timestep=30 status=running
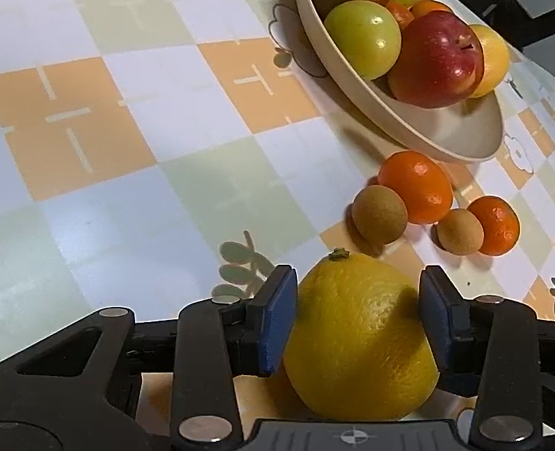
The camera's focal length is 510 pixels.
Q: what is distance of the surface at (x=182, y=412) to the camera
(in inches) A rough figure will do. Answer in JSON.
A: {"estimate_in": 3}
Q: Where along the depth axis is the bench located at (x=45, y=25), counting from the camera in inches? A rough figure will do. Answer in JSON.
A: {"estimate_in": 7}
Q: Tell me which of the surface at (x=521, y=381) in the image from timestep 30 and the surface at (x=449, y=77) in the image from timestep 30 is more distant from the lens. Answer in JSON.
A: {"estimate": "surface at (x=449, y=77) in the image from timestep 30"}
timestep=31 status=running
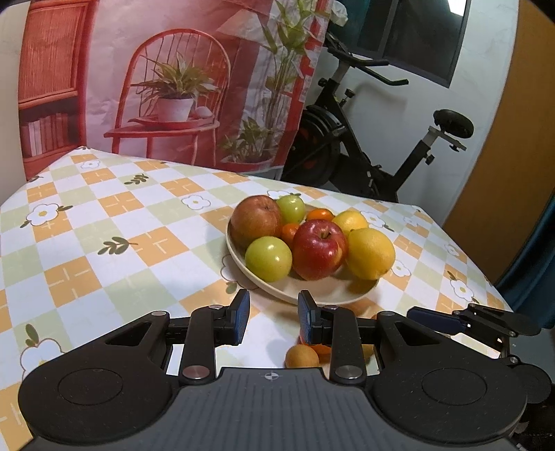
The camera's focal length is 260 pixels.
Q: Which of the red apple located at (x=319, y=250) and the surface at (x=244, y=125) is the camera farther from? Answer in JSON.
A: {"estimate": "surface at (x=244, y=125)"}
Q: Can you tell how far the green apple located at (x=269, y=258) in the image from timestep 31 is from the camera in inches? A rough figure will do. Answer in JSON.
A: {"estimate_in": 10}
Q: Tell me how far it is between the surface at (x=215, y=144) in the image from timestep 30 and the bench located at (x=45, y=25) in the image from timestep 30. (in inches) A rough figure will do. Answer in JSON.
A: {"estimate_in": 4}
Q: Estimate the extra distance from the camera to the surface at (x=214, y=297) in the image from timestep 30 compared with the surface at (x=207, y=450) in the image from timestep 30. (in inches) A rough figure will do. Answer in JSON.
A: {"estimate_in": 5}
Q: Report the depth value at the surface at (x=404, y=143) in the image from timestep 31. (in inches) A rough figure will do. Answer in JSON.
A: {"estimate_in": 50}
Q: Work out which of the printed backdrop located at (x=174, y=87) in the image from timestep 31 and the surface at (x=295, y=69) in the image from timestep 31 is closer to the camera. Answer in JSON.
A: {"estimate": "printed backdrop located at (x=174, y=87) in the image from timestep 31"}
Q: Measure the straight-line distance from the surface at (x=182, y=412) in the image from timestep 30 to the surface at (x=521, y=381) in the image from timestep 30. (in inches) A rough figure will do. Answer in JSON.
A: {"estimate_in": 2}
